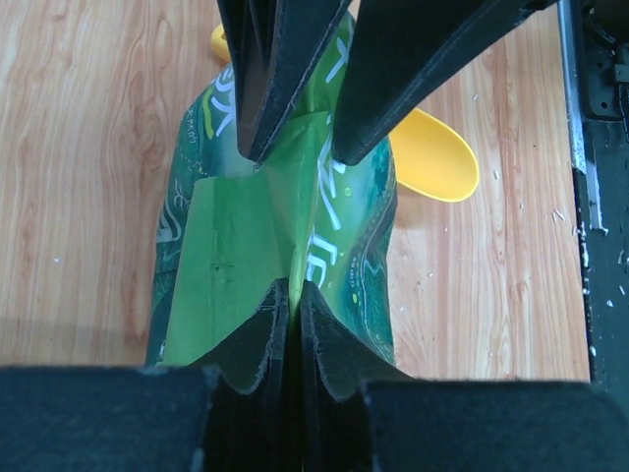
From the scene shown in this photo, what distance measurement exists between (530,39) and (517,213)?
0.172 meters

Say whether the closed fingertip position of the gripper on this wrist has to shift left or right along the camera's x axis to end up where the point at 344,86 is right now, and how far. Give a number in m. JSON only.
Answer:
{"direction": "right", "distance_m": 0.018}

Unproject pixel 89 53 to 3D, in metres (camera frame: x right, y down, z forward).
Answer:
(-0.178, -0.145, 0.328)

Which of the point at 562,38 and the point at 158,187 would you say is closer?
the point at 158,187

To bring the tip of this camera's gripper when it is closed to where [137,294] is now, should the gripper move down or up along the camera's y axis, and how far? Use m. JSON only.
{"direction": "down", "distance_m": 0.024}

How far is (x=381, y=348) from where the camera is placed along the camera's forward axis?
0.701ft

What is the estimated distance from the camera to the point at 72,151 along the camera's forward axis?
0.312 m

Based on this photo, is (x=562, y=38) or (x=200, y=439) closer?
(x=200, y=439)

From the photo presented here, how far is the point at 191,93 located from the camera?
337 millimetres

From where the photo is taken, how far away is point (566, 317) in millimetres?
360

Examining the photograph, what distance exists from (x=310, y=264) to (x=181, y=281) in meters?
0.060

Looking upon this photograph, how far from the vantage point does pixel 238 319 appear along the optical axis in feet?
0.498

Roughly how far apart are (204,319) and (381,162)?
11.1 centimetres

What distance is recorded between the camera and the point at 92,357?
0.289 meters

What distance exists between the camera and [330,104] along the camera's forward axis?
0.154 m

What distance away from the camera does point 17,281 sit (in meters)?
0.289

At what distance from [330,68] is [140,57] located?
246 mm

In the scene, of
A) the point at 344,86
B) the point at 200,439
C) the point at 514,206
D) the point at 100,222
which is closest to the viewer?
the point at 200,439

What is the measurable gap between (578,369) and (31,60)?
1.645 feet

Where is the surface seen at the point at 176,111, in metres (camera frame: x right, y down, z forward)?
(-0.110, -0.098, 0.332)

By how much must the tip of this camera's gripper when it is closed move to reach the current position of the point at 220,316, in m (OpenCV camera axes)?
(-0.028, 0.011, 0.009)

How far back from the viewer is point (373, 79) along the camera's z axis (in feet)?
0.474

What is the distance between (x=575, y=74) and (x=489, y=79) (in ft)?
0.294

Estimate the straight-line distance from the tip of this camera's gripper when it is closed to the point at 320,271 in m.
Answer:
0.014

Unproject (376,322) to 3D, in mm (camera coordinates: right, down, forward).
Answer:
(31, 44, 216)

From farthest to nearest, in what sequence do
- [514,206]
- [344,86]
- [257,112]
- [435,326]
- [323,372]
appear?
[514,206] > [435,326] > [344,86] > [257,112] > [323,372]

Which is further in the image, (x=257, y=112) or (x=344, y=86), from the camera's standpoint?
(x=344, y=86)
